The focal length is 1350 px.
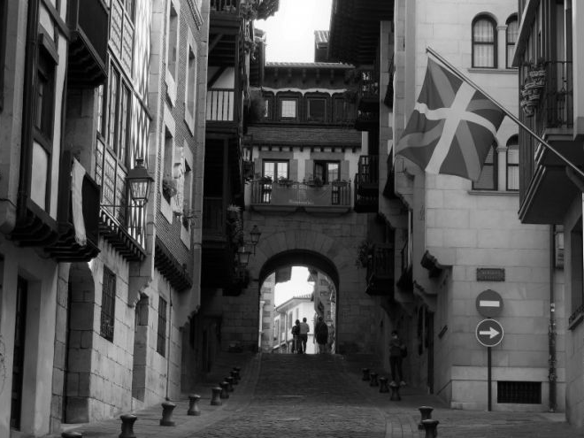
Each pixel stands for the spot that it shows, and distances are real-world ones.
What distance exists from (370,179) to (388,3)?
219 inches

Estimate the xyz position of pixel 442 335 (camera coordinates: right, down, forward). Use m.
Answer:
(3.54, 2.74, 31.61)

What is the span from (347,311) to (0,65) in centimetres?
3668

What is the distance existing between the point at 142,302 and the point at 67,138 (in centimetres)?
790

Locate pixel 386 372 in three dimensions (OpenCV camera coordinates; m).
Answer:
(2.93, 4.77, 42.00)

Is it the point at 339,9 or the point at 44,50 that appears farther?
the point at 339,9

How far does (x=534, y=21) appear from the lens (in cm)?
2258

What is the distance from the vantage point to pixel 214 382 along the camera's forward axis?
37374 mm

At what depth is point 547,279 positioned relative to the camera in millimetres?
30017

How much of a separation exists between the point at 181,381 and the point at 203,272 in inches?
158

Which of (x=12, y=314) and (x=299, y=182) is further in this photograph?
(x=299, y=182)

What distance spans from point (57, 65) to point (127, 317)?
8467mm

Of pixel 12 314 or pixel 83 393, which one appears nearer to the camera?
pixel 12 314

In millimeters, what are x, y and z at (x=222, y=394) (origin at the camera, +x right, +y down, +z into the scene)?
(-1568, 3956, 30453)

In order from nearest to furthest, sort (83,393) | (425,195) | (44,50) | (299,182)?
1. (44,50)
2. (83,393)
3. (425,195)
4. (299,182)

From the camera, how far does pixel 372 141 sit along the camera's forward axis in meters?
46.7

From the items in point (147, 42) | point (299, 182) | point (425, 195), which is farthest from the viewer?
point (299, 182)

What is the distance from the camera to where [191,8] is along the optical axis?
32937 millimetres

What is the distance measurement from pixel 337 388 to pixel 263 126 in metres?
21.5

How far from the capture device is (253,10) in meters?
40.6

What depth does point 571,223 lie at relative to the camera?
22.0m

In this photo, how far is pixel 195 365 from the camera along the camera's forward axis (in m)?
37.0

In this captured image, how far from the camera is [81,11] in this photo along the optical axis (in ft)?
63.9
